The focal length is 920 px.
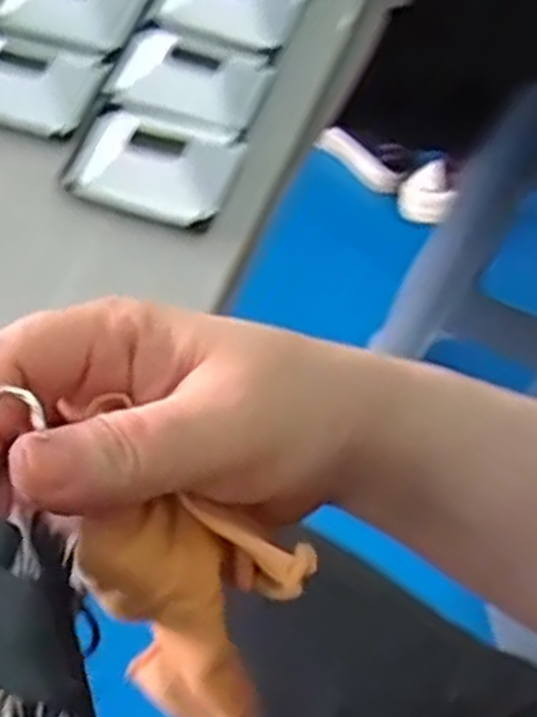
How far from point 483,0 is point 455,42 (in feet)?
0.159

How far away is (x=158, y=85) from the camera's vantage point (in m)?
0.503

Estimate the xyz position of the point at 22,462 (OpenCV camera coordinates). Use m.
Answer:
(-0.052, 0.022, 0.189)

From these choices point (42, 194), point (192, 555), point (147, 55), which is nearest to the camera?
point (192, 555)

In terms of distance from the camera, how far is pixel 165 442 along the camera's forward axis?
0.678 ft

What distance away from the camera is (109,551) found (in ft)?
0.708

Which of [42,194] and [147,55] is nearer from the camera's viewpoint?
[42,194]

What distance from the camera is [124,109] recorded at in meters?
0.497

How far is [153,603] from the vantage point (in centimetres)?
21.9

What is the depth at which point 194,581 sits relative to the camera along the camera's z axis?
0.223 metres

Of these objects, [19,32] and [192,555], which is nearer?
[192,555]

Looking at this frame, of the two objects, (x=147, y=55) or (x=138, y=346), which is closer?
(x=138, y=346)

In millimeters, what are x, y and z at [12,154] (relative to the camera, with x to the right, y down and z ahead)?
(-131, -101, 475)

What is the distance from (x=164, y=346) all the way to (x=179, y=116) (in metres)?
0.293

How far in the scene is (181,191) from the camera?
1.519ft

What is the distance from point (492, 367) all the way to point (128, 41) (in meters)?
0.874

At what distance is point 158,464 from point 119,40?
393 millimetres

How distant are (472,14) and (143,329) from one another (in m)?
0.836

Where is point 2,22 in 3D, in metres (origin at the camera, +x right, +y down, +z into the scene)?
(-0.150, -0.184, 0.532)

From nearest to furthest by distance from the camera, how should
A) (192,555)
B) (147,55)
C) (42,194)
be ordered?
(192,555) < (42,194) < (147,55)

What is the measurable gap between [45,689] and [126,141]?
0.363m

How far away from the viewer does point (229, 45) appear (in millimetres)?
546

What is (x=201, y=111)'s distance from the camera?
498 mm
